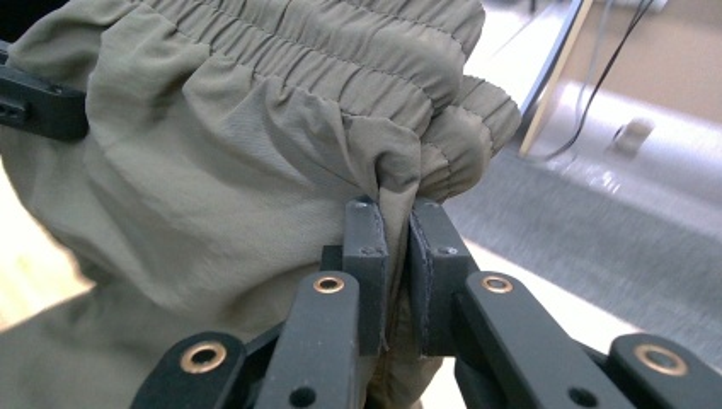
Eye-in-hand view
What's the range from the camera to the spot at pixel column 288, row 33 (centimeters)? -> 12.5
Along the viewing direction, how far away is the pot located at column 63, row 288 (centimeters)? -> No pot in this image.
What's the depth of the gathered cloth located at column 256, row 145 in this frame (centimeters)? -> 11.6
